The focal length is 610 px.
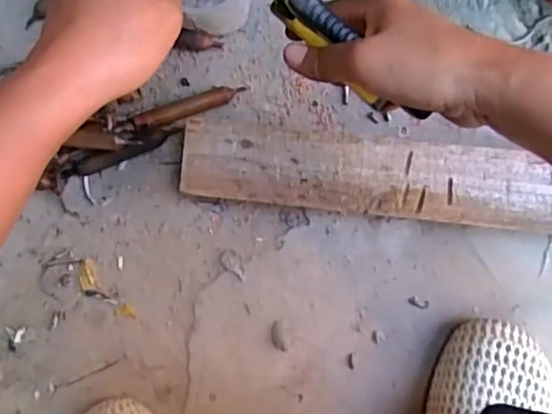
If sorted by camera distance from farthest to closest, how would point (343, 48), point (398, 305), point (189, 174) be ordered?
point (398, 305) > point (189, 174) > point (343, 48)

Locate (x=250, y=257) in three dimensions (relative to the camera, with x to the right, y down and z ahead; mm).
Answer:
(-26, 48, 600)

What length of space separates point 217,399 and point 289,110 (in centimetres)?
28.7

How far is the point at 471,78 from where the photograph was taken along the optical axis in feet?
1.033

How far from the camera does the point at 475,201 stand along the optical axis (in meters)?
0.562

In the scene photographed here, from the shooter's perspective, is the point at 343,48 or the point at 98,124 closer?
the point at 343,48

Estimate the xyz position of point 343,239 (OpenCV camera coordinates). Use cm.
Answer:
(6.3, 2.9, 60.3)

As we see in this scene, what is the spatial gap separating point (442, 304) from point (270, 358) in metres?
0.170

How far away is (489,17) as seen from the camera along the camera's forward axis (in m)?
0.612

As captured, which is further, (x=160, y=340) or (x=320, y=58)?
(x=160, y=340)

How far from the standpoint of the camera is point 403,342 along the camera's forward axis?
23.84 inches

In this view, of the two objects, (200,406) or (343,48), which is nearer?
(343,48)

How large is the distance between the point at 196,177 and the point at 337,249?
0.155 metres

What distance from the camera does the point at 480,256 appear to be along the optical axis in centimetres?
61.3

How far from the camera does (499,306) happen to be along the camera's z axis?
2.016 ft

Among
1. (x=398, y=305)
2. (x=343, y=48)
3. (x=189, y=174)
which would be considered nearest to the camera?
(x=343, y=48)

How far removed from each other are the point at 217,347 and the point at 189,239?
0.347 ft

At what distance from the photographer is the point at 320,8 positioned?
0.351 metres

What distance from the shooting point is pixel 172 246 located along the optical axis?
0.600m

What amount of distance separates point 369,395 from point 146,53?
1.376 feet

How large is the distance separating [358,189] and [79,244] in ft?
0.903

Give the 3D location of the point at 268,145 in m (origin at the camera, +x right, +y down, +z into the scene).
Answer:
(-0.008, -0.056, 0.552)

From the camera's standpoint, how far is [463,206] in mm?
562
